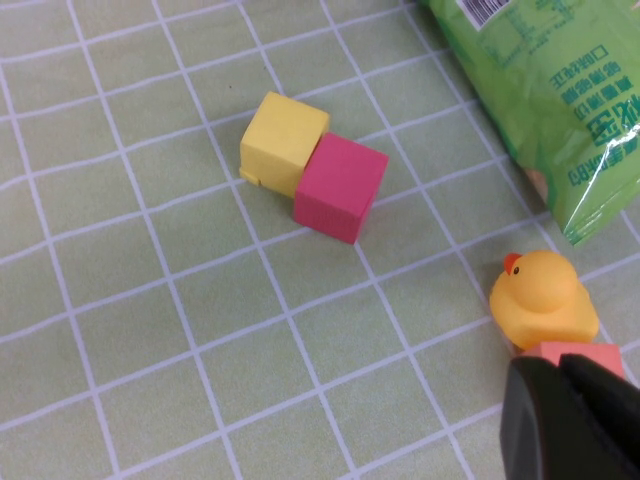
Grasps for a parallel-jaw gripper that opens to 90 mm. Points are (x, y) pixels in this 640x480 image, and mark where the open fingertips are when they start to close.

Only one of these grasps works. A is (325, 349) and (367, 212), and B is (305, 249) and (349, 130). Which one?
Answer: B

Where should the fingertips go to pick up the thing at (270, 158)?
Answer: [[283, 232], [337, 131]]

